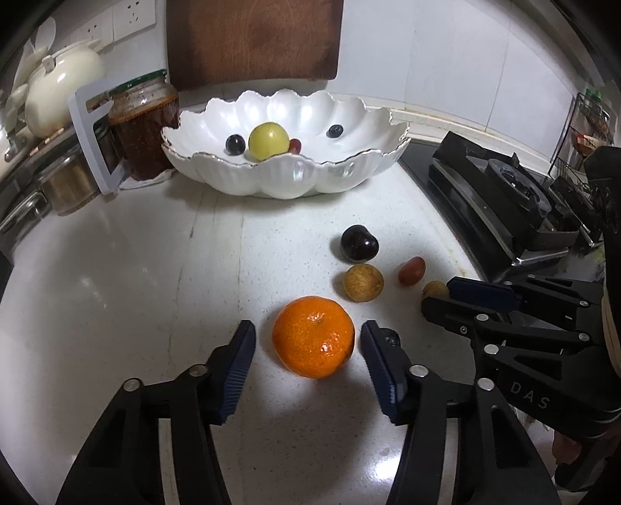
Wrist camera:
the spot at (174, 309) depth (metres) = 0.152
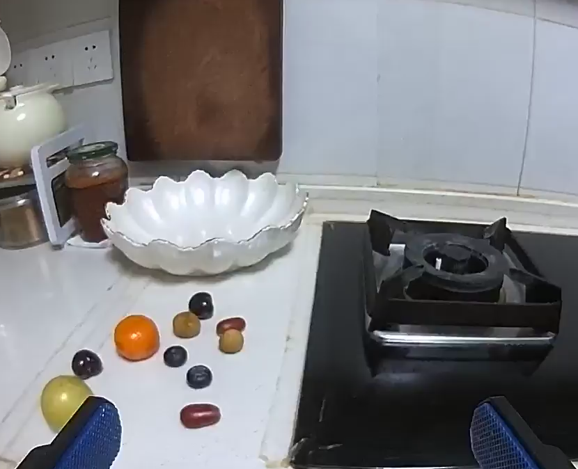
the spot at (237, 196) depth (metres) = 0.698
